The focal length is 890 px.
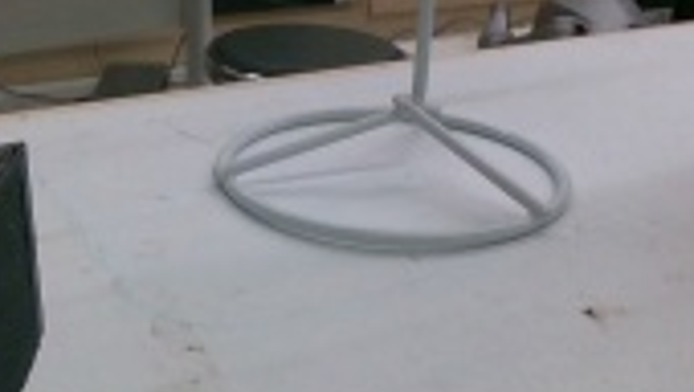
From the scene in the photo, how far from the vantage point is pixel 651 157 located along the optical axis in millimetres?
466

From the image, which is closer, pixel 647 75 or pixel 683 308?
pixel 683 308

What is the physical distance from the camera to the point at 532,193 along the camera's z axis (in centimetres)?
40.7

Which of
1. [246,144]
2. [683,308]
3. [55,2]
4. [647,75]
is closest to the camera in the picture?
[683,308]

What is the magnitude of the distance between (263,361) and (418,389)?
1.82 inches

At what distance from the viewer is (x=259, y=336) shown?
0.28m

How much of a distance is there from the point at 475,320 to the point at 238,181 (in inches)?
5.88

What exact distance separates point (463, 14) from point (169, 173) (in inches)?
99.75

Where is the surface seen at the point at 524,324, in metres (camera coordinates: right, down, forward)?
(0.056, 0.041, 0.291)

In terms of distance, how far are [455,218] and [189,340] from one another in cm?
14.2

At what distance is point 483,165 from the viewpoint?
411 millimetres

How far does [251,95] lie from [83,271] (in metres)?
0.25

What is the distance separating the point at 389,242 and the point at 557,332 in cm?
7.7

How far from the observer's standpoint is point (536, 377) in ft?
0.86

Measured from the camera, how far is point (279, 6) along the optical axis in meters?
2.48

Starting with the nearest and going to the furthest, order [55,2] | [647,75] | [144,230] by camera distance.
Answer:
[144,230], [647,75], [55,2]

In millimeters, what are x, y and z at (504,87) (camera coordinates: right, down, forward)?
(102, -72, 592)

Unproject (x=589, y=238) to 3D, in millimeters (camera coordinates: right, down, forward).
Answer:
(96, 17, 361)

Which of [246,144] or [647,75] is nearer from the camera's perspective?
[246,144]

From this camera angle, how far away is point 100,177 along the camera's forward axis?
1.325ft

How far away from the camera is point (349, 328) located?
28.3 centimetres

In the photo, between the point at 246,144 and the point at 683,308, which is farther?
the point at 246,144

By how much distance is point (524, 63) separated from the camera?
65.7 cm
